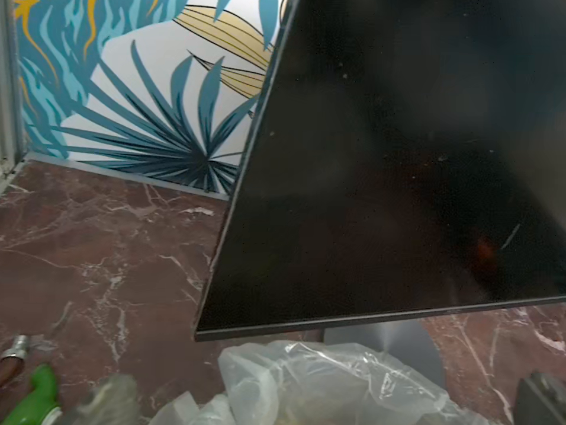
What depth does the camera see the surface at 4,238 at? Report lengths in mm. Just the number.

601

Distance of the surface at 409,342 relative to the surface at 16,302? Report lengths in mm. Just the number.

549

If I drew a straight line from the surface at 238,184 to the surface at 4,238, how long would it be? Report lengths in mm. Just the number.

497

